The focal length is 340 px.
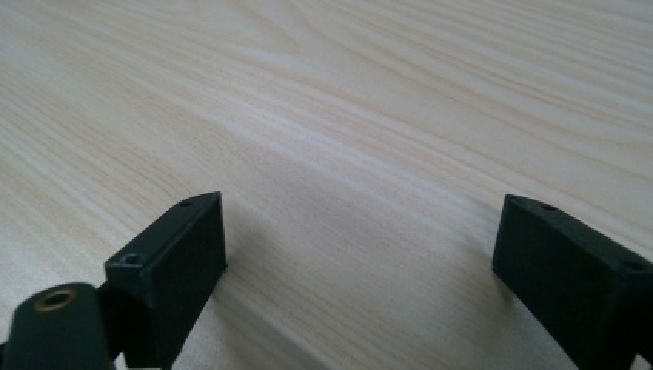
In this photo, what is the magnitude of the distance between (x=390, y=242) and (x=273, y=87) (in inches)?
3.07

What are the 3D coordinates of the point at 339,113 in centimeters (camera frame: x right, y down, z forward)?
(0.5, -2.7, 12.9)

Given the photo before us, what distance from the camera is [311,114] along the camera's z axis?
0.423 ft

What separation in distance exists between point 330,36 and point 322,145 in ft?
0.20

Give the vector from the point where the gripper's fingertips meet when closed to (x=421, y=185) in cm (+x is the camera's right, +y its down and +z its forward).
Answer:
(2.3, -0.6, 0.1)

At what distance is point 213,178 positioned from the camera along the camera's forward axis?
11.5 centimetres

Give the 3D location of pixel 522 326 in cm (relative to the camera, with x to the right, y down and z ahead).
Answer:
(5.4, 3.9, 9.2)

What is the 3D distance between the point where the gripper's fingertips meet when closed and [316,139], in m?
0.03

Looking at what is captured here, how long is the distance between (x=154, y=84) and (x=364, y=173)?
0.09m

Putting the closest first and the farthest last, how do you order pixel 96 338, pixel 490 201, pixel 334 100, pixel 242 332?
pixel 96 338, pixel 242 332, pixel 490 201, pixel 334 100

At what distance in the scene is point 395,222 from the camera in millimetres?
107

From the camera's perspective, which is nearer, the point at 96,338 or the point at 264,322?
the point at 96,338

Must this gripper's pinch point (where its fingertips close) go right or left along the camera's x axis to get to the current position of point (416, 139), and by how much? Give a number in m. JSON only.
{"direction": "right", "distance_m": 0.024}

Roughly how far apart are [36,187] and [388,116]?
12.6 cm

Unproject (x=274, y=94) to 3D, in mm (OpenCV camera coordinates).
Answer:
(-20, -36, 134)

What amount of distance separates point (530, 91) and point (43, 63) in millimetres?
202

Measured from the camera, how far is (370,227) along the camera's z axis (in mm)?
106

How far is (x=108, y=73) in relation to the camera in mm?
140

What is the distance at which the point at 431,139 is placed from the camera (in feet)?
0.40

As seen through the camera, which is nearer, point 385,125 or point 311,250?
point 311,250

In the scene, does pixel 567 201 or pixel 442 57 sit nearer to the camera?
pixel 567 201

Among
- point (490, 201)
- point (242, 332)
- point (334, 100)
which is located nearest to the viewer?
point (242, 332)

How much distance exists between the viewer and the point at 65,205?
108 mm

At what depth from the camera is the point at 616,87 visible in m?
0.14

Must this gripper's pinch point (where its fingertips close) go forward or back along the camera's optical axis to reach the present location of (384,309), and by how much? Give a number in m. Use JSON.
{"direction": "back", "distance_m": 0.019}

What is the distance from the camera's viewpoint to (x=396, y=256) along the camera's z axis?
0.10 meters

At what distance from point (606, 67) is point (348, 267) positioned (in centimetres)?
14.2
